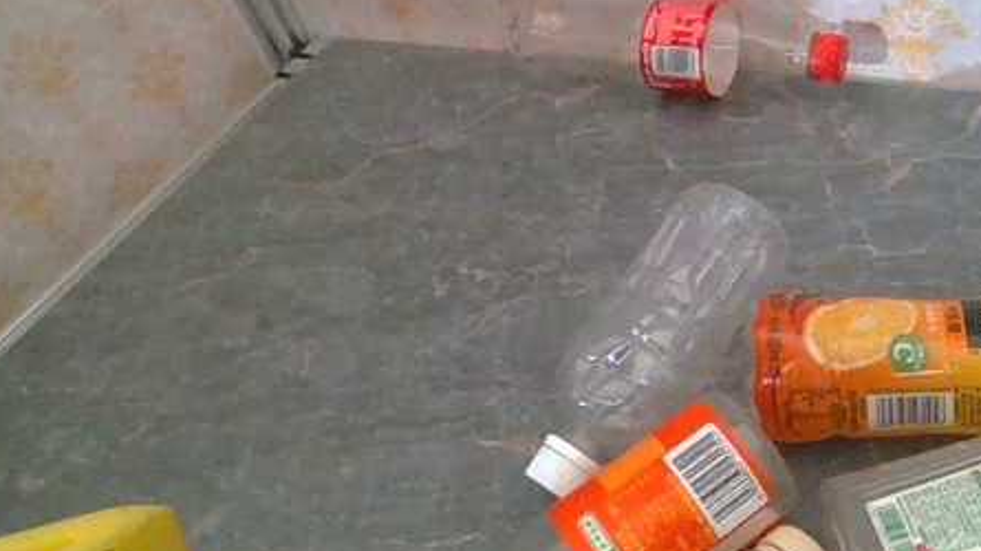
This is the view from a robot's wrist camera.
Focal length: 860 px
Which side edge of the image is the orange-labelled bottle seen at (x=664, y=505) close to, left or right?
Answer:
right
If the orange juice bottle seen at (x=907, y=364) were moved to the opposite side of the gripper, would it then be to the left of the gripper from the camera's view?
Answer:
yes
A person faces the camera. To push the orange juice bottle seen at (x=907, y=364) toward the orange-labelled bottle seen at (x=664, y=505), which way should they slide it, their left or right?
Answer:
right
